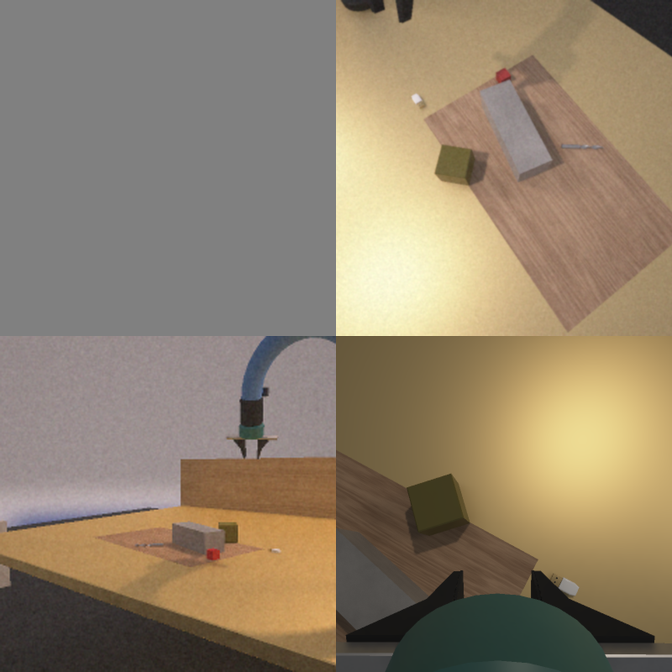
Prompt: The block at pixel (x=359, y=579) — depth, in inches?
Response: 13.8 in

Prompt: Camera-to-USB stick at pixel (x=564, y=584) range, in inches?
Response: 15.4 in

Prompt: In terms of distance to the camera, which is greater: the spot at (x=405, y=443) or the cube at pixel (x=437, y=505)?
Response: the spot at (x=405, y=443)

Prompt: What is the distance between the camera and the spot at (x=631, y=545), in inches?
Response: 16.0 in

